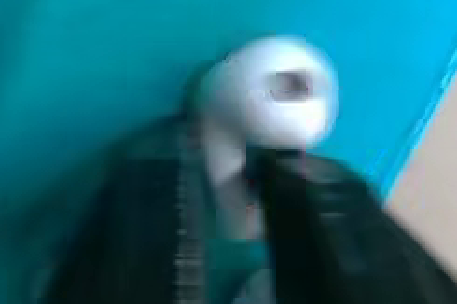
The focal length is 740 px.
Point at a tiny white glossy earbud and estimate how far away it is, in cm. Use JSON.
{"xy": [271, 96], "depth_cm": 9.4}
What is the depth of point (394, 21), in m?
0.104
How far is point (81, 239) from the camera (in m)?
0.072
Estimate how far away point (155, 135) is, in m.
0.095
